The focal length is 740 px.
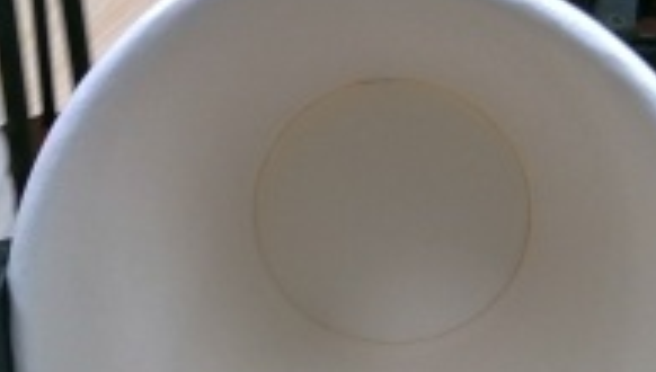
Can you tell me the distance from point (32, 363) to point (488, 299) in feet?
0.239

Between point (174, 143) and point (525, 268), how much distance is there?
0.058 metres

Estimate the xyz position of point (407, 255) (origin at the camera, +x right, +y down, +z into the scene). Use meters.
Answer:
(0.013, 0.012, 0.122)

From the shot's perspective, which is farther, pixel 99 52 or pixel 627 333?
pixel 99 52

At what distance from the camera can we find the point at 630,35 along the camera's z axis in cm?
21.4

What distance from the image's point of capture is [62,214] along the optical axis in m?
0.078

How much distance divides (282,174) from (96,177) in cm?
4.2

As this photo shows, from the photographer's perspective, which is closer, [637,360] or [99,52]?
[637,360]

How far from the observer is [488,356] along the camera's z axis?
11.2 centimetres

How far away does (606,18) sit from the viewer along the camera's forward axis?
0.707 feet

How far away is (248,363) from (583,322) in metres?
0.048

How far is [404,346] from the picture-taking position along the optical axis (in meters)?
0.125

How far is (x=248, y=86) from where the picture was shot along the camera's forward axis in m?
0.092

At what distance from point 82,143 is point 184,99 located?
0.047ft

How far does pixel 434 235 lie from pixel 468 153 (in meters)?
0.015

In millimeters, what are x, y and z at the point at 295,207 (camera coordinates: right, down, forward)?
(-6, 4, 121)

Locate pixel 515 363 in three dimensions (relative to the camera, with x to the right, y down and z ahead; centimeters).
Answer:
(2.6, 2.5, 10.5)

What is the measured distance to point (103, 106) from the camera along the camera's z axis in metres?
0.073

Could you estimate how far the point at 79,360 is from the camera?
0.085m

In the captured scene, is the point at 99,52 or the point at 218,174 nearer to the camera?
the point at 218,174

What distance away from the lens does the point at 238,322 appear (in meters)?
0.112
